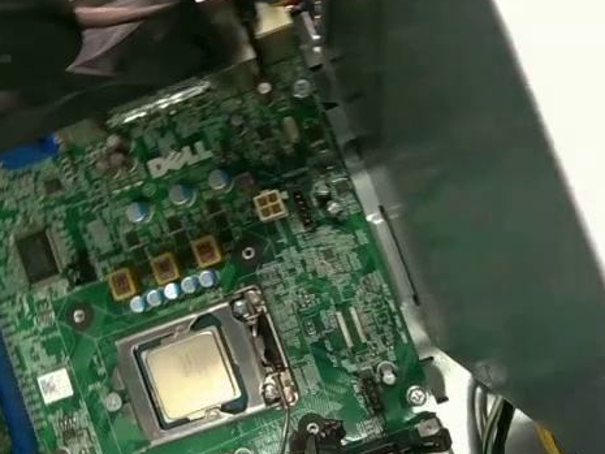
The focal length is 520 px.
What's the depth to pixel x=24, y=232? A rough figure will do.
211 millimeters
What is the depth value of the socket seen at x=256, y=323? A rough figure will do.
207 millimeters
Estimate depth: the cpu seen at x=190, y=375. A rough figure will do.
202 millimeters
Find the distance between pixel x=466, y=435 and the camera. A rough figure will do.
213 millimeters
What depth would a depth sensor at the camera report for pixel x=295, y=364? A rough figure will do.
207 millimeters
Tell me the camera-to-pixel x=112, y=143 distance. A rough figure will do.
202 millimeters
